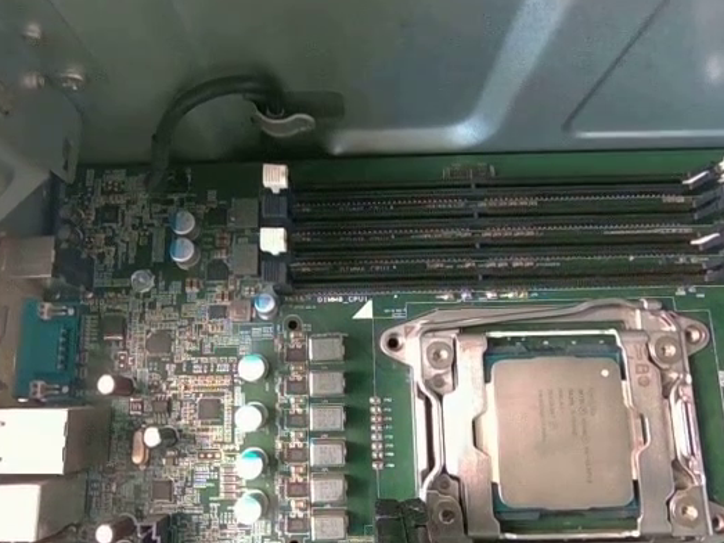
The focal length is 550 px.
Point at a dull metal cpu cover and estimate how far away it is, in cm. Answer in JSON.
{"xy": [559, 420], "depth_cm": 16.1}
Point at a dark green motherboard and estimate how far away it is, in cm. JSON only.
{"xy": [342, 365], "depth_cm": 17.2}
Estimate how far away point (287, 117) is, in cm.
16.7
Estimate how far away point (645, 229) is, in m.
0.177
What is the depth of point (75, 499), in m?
0.162
